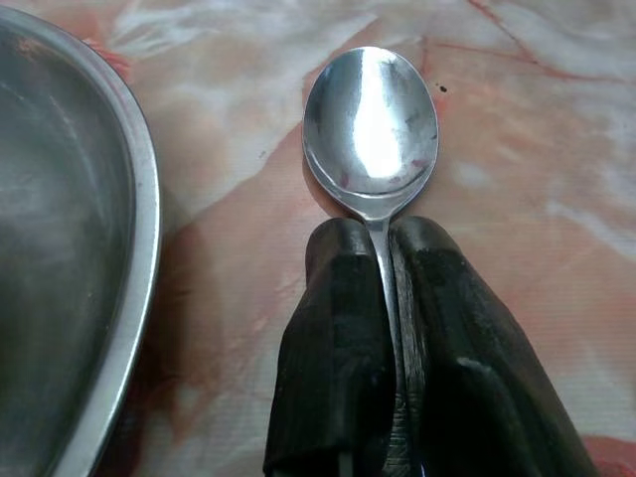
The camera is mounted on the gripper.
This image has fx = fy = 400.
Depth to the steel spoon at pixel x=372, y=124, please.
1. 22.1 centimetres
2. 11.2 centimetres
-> 2
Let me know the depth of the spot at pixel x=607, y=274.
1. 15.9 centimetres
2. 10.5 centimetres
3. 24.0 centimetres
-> 2
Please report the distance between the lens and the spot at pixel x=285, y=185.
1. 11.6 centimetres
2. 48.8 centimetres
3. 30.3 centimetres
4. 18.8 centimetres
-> 1
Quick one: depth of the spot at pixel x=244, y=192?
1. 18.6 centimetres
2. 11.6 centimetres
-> 2
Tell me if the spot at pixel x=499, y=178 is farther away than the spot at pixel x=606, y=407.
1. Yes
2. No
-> 1
